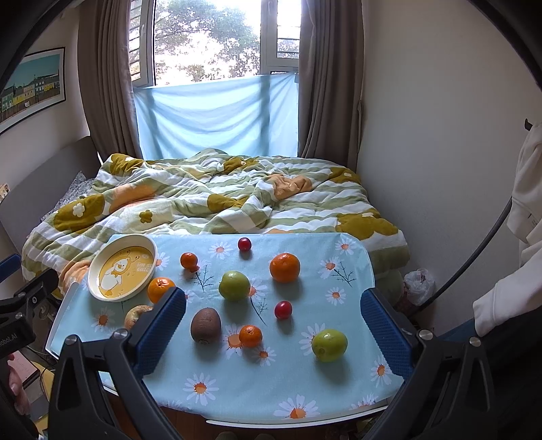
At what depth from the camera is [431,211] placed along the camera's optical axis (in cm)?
67.5

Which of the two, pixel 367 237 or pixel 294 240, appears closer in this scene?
pixel 294 240

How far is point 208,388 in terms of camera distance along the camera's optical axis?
236 millimetres

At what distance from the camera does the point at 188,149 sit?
4.990 ft

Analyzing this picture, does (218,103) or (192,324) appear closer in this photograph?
(192,324)

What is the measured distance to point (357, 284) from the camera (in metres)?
0.390

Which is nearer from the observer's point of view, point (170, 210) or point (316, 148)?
point (170, 210)

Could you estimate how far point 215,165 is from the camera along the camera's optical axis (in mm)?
1197

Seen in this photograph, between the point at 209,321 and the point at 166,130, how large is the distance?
1.652 metres

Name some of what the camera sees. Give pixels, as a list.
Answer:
- black cable (485, 241)
- cream-white sleeve (501, 301)

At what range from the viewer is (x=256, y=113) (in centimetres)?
139.8

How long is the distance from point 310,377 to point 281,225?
0.609m

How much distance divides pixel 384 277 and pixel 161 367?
0.715 meters

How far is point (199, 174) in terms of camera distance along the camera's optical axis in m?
1.123

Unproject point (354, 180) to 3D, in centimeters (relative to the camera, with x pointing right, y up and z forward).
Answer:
(48.1, 29.9, 112.4)

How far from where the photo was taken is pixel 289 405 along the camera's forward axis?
0.220 metres

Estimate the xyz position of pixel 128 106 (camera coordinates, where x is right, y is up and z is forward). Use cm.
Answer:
(-105.2, 92.4, 105.0)

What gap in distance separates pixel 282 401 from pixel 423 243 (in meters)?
0.844
